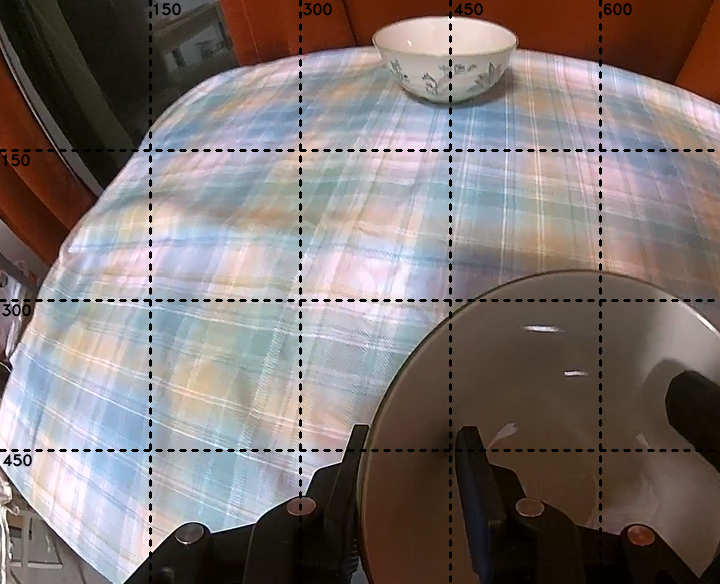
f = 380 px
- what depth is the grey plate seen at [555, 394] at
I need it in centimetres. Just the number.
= 10.8
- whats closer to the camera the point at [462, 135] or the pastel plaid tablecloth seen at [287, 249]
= pastel plaid tablecloth seen at [287, 249]
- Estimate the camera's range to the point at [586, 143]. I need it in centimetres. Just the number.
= 26.2
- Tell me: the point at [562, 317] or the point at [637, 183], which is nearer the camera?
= point at [562, 317]
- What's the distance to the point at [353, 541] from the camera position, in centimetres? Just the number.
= 6.7
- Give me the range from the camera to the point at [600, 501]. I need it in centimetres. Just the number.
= 9.6
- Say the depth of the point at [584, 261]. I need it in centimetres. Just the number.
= 20.1
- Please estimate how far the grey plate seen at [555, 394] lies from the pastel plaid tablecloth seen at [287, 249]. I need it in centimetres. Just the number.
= 18.7
